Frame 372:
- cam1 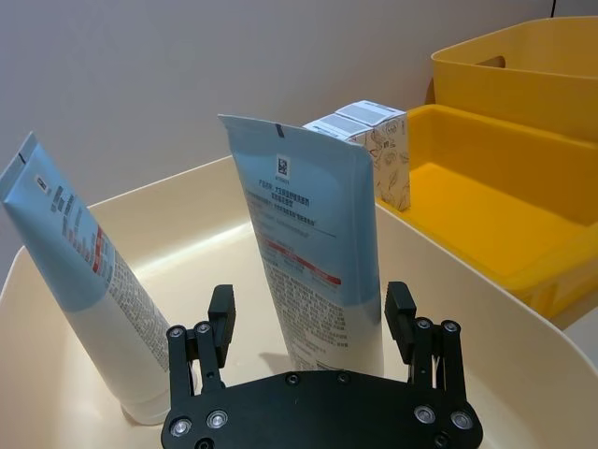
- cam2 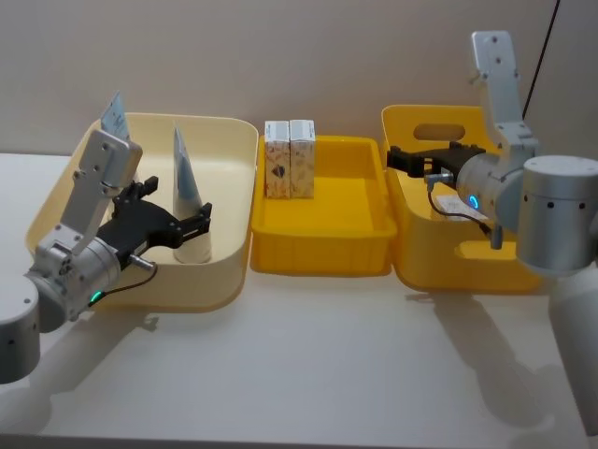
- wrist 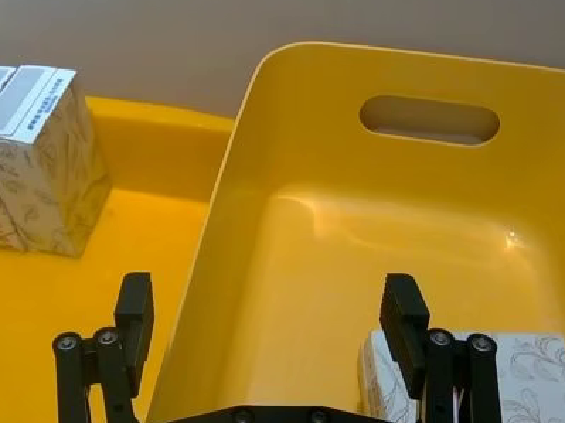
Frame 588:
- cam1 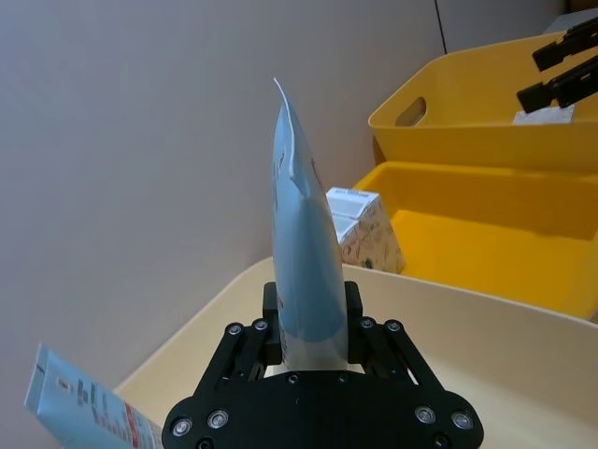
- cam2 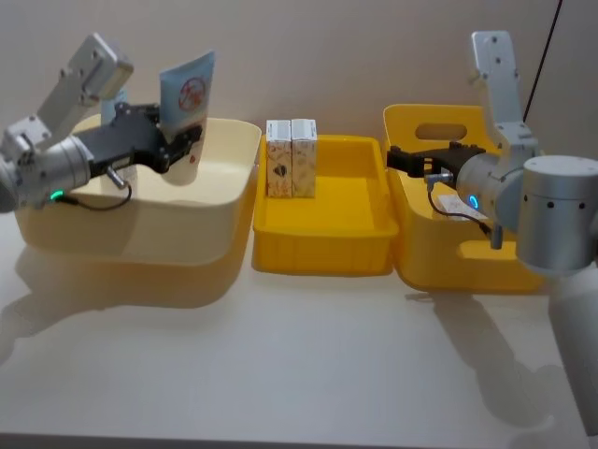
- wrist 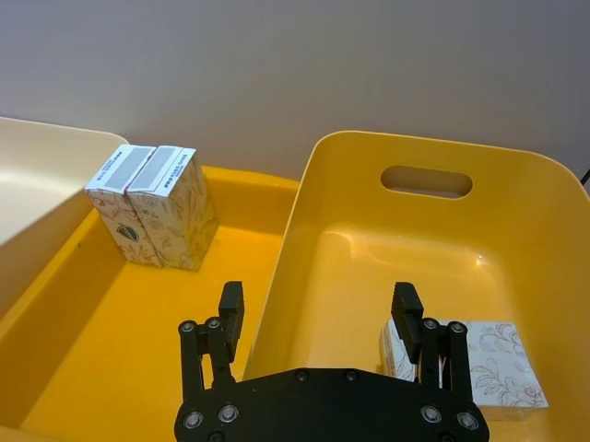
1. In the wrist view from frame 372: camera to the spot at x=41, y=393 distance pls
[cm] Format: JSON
{"estimate_cm": 28.8}
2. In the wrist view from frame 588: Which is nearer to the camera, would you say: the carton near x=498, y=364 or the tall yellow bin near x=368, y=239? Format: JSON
{"estimate": "carton"}
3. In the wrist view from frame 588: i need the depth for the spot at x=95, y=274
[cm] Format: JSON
{"estimate_cm": 30.9}
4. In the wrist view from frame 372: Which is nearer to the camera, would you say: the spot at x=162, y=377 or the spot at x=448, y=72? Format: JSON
{"estimate": "spot at x=162, y=377"}
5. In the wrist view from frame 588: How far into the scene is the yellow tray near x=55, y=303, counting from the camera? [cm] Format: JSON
{"estimate_cm": 26.9}
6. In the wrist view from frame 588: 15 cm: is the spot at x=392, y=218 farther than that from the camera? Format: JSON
{"estimate": true}
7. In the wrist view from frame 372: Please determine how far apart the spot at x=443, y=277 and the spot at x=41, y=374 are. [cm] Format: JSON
{"estimate_cm": 24.1}
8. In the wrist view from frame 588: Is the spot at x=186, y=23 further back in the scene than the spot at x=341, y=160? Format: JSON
{"estimate": false}
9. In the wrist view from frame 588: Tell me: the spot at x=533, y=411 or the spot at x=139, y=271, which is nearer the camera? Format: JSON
{"estimate": "spot at x=533, y=411"}
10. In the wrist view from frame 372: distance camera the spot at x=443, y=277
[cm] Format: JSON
{"estimate_cm": 35.5}
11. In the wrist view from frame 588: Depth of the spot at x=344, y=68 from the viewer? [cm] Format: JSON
{"estimate_cm": 27.7}
